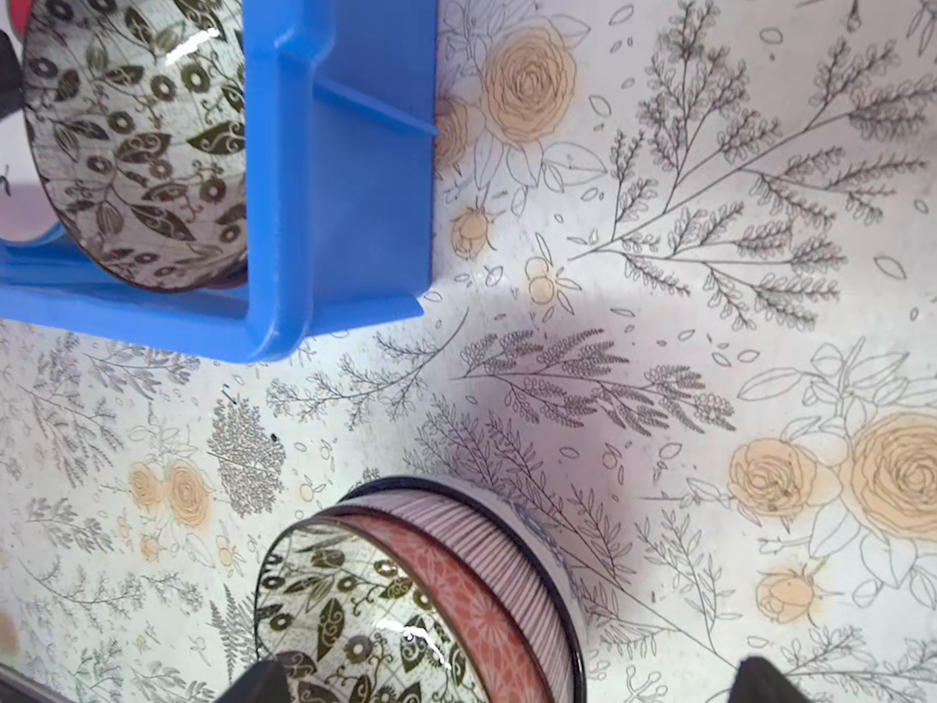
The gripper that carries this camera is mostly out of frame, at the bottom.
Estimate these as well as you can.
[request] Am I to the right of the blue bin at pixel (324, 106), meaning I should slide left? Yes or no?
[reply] yes
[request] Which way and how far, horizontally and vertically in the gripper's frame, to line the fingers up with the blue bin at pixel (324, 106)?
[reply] left 52 mm, up 77 mm
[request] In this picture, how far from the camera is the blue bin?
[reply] 167 mm
